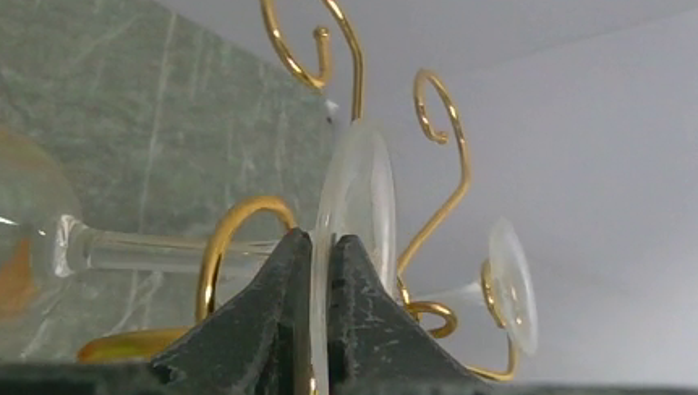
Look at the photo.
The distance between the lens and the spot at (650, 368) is 0.816 meters.
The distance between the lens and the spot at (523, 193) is 0.910 meters.
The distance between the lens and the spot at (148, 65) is 0.659 meters.
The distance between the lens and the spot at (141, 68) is 0.649 meters.
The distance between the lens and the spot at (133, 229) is 0.601 meters.
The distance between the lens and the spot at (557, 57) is 0.911 meters.
